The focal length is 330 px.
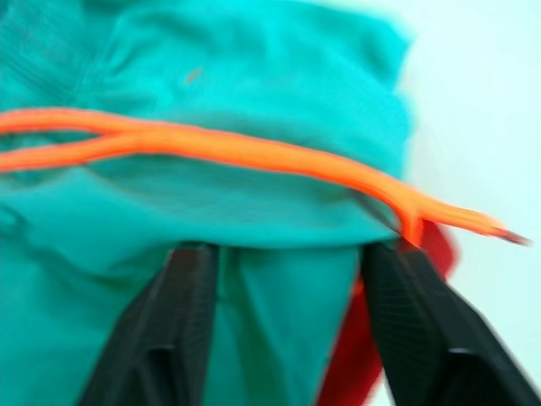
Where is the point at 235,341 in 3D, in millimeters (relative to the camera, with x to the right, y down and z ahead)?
(-10, 40, 93)

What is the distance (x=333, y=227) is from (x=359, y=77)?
0.067 metres

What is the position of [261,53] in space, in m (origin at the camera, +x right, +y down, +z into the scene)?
(-0.004, -0.059, 0.133)

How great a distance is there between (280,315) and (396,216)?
4.1cm

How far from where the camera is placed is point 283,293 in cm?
8.9

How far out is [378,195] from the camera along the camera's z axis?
3.40 inches

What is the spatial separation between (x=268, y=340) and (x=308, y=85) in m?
0.087

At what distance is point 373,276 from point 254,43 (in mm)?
103

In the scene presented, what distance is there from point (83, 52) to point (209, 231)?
0.334ft

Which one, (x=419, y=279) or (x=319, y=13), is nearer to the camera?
(x=419, y=279)

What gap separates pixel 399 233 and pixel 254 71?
83 millimetres

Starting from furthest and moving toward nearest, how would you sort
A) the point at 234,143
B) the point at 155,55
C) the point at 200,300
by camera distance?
the point at 155,55
the point at 234,143
the point at 200,300

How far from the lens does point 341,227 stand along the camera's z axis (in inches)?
3.33

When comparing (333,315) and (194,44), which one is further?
(194,44)

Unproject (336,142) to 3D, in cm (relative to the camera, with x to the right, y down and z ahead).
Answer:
(2.0, -1.8, 10.1)

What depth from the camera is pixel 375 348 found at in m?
0.087

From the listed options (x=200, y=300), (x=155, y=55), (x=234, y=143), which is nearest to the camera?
(x=200, y=300)

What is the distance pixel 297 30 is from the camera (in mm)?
136

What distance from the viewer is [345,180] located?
0.087 metres

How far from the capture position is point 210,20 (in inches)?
5.36

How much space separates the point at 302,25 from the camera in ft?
0.451

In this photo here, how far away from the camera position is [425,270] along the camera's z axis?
73 millimetres
